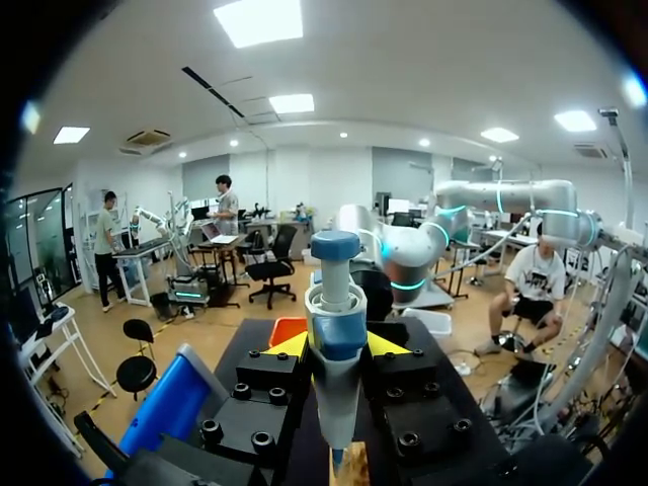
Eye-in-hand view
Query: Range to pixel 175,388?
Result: Approximately 166 mm
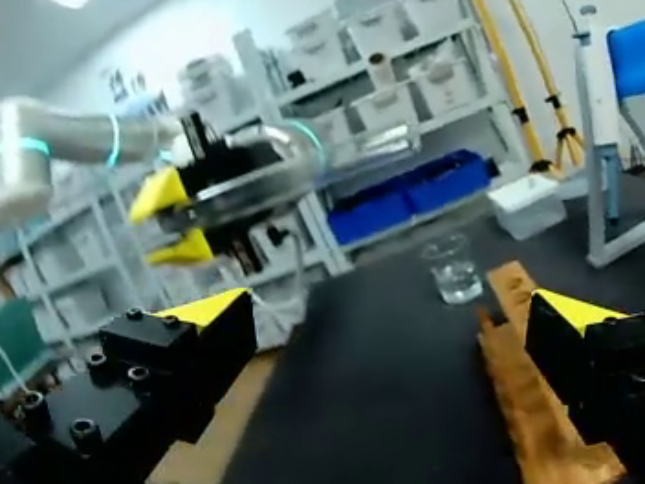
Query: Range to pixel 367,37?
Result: Approximately 1766 mm
